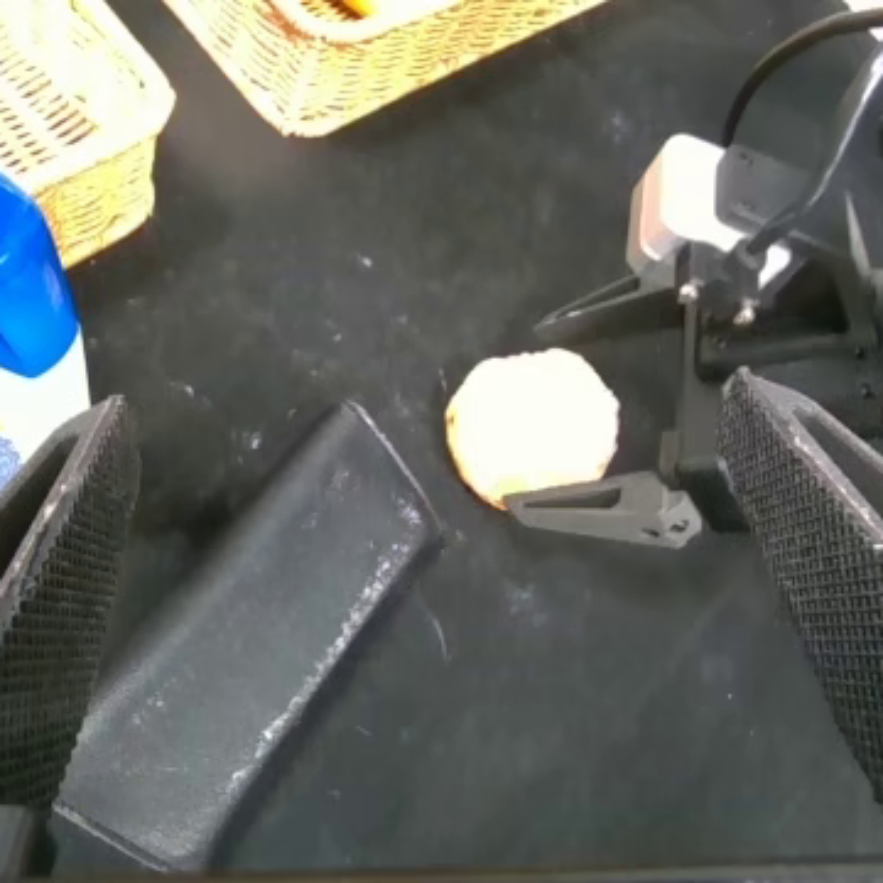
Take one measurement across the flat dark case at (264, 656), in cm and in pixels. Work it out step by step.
Physical size ≈ 6.4 cm
Edges: (175, 595), (321, 695)
Size in the image = sqrt((321 - 175)^2 + (695 - 595)^2) = 177 px
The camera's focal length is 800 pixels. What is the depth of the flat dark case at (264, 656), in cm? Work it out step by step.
Depth = focal length * physical size / size in the image = 800 * 6.4 / 177 = 28.9 cm
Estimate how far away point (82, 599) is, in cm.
9.6
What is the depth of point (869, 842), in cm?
36.8
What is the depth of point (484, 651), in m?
0.34
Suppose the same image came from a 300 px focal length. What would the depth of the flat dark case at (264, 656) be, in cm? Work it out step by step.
Depth = focal length * physical size / size in the image = 300 * 6.4 / 177 = 10.8 cm
